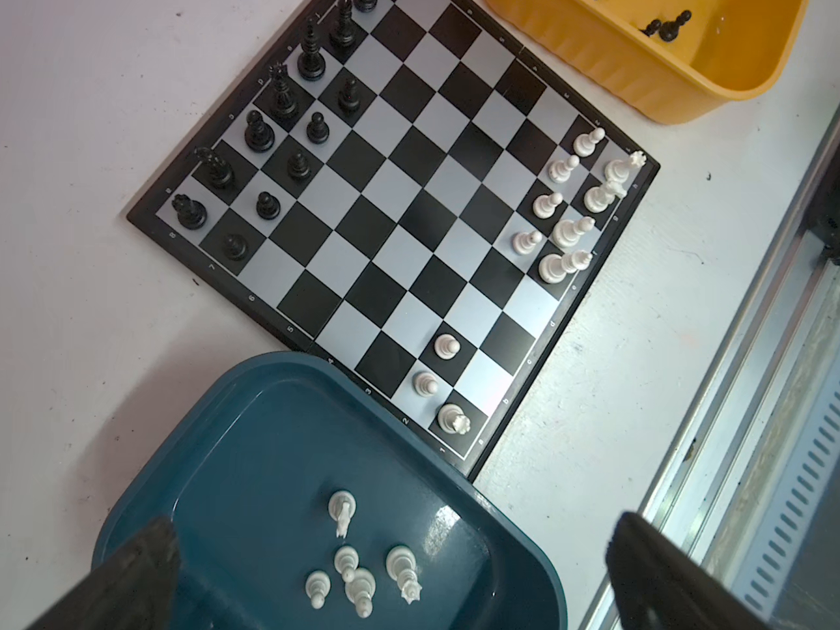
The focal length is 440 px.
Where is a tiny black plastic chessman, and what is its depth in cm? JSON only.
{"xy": [189, 208], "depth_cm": 27.1}
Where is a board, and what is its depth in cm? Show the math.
Pixel: (384, 262)
Opposite edges: (250, 67), (568, 320)
Apparent span = √((568 − 250)² + (320 − 67)²) = 406 px
Physical span ≈ 28.4 cm
Distance from the camera = focal length × physical span ÷ apparent span = 440 × 28.4 ÷ 406 = 30.8 cm
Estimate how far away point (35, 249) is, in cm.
28.8
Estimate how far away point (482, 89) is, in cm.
33.3
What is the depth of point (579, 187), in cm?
33.6
